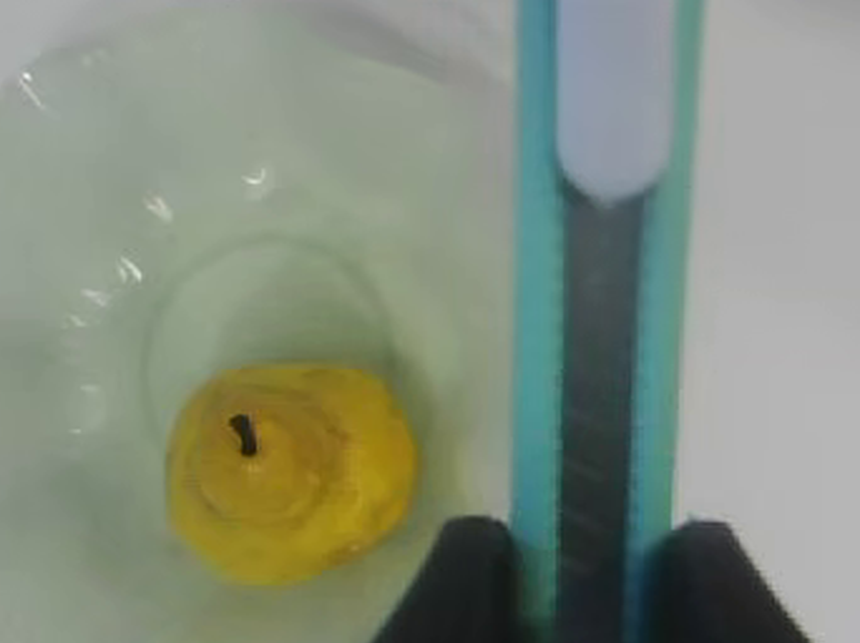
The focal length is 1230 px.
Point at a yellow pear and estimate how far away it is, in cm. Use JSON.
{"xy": [292, 455], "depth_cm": 33.4}
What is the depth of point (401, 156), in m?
0.39
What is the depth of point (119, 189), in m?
0.42
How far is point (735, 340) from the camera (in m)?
0.40
